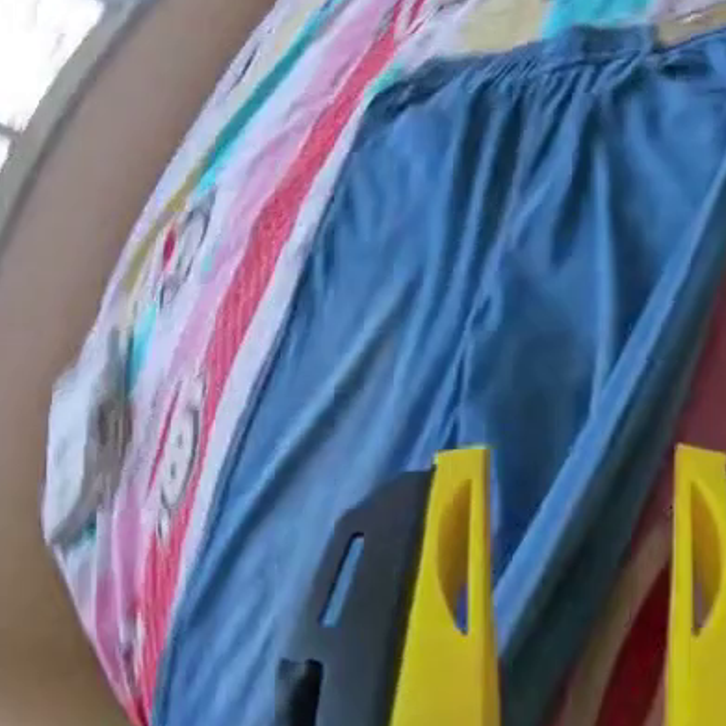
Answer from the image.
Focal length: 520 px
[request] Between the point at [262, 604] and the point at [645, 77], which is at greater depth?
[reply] The point at [262, 604].
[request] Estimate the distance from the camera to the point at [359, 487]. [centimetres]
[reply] It's about 45.1 cm away.
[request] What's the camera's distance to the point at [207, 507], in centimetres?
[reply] Looks like 64.6 cm.
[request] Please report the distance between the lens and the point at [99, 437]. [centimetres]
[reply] Maybe 91.2 cm.
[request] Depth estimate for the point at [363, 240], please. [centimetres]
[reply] Its depth is about 57.9 cm.
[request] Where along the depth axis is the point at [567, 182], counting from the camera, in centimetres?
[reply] That's 41.5 cm.
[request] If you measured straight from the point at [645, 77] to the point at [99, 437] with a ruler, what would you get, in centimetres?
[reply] Close to 95.6 cm.
